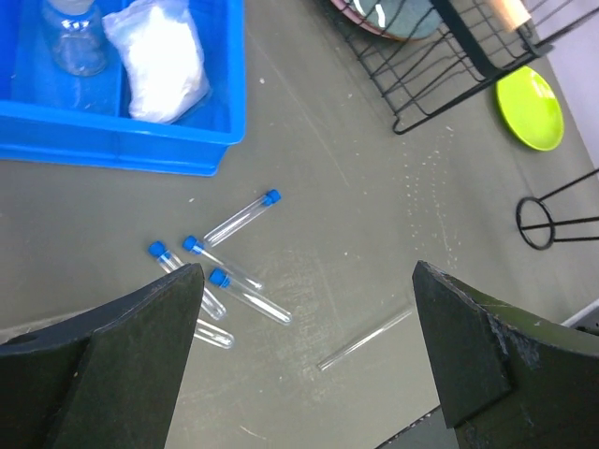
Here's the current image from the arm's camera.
Input: For the shortest reach from an image edge to the blue plastic bin at (61,117), should the arm enter from the right or left edge?
Output: Left
Input: To turn away from the blue plastic bin at (61,117), should the wrist camera pan right or left?
Output: Right
